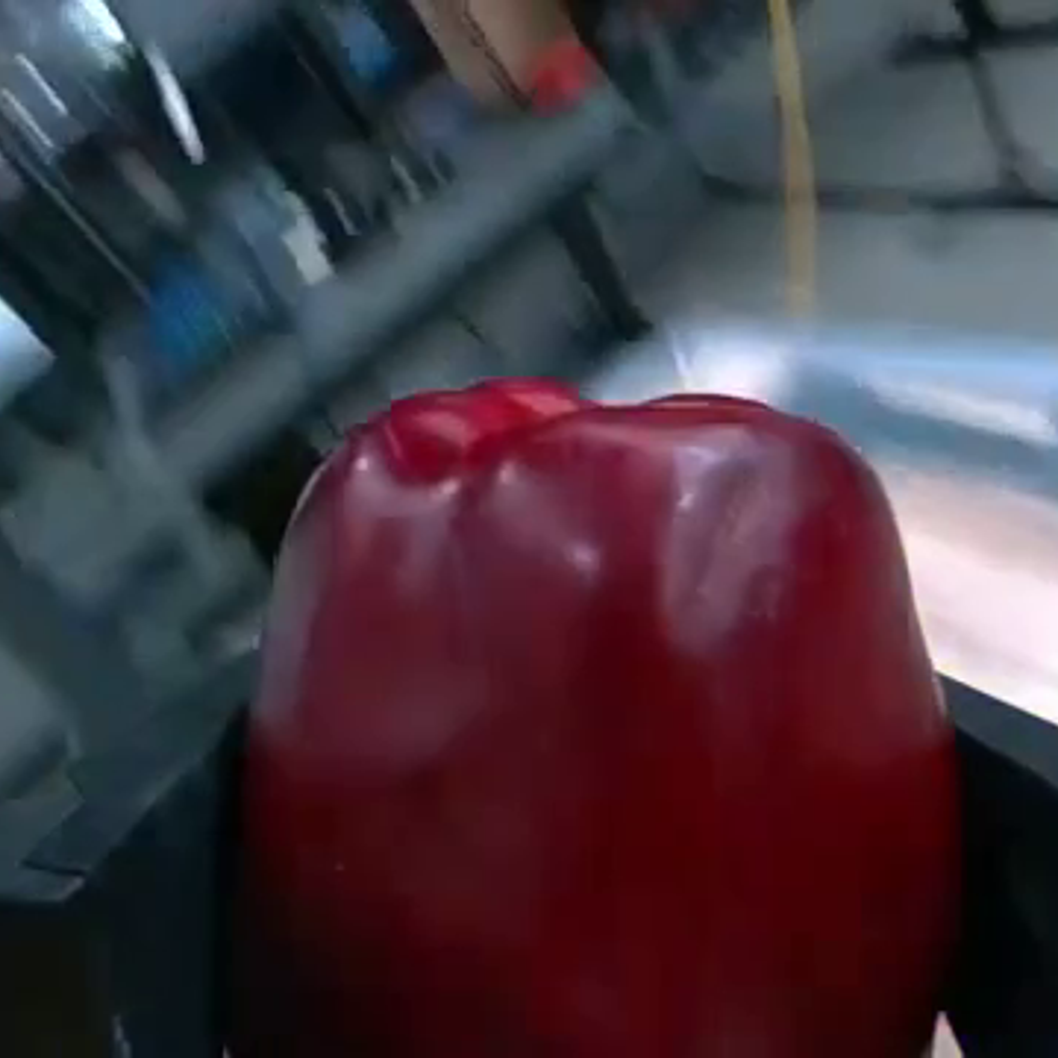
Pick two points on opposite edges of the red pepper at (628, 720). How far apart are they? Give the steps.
True size ≈ 5.8 cm
Opposite edges: (251, 720), (944, 720)
Size in the image = 944 − 251 = 693 px
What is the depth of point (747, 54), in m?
3.269
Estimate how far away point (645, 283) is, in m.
2.981
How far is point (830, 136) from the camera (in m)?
2.990
